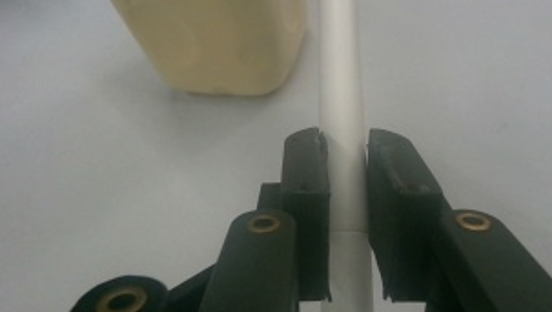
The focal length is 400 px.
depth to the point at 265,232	7 cm
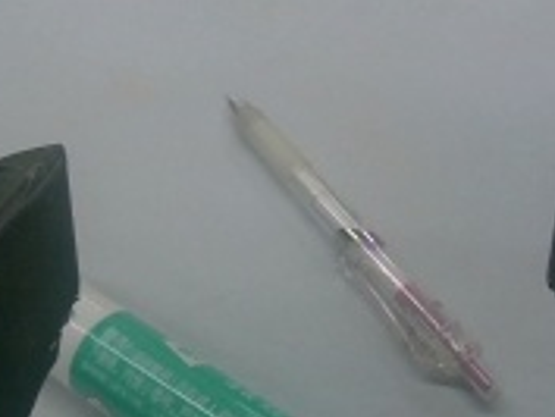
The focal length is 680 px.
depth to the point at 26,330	8 cm
